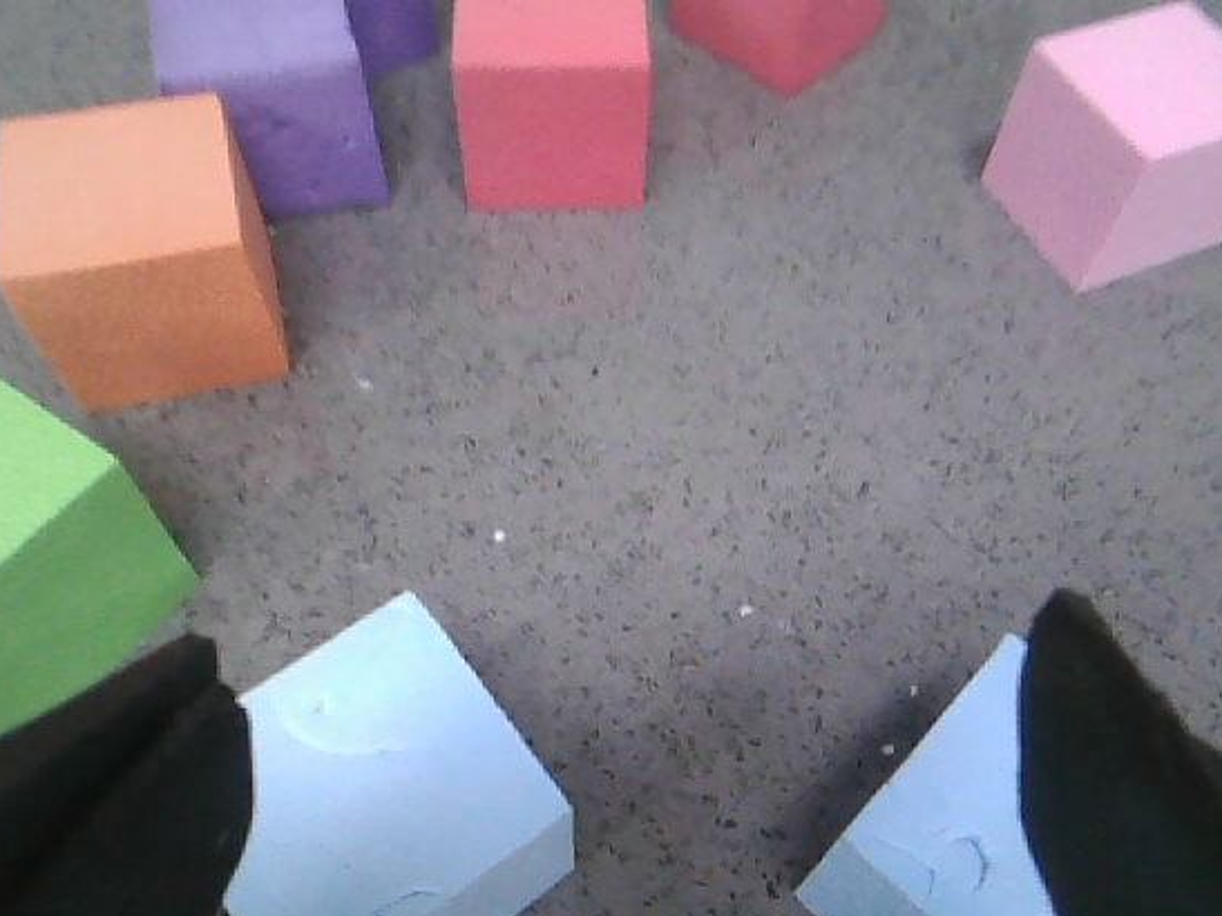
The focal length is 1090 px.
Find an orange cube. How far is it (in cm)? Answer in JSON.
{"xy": [135, 269], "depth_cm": 28.0}
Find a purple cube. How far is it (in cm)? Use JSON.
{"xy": [280, 61], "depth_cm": 32.2}
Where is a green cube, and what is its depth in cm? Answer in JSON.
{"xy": [65, 570], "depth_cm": 24.7}
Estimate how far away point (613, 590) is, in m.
0.301
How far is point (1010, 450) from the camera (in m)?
0.333
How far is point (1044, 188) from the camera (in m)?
0.364
